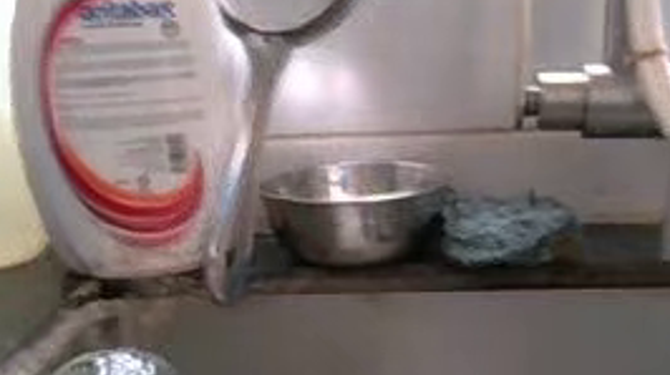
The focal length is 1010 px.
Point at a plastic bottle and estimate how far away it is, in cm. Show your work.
Position in the image: (124, 49)
Edge pixels: (13, 37), (230, 37)
Span in pixels = 230 - 13 = 217 px
Real span: about 8.7 cm
Distance from the camera = focal length * real span / span in pixels = 1010 * 8.7 / 217 = 40.5 cm
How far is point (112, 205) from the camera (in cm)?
42.0
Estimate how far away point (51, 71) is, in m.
0.405
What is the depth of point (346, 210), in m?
0.421
